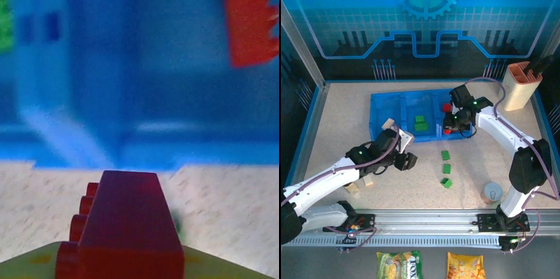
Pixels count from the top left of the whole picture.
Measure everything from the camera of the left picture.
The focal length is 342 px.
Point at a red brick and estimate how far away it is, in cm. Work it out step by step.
Position in the image: (122, 252)
Edges: (77, 254), (183, 257)
Size in the image = sqrt((183 - 77)**2 + (257 - 254)**2) = 106 px
Physical size ~ 1.9 cm
Distance = focal length * physical size / size in the image = 342 * 1.9 / 106 = 6.1 cm
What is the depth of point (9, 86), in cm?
25.4
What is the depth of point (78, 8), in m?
0.13
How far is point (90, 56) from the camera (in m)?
0.15
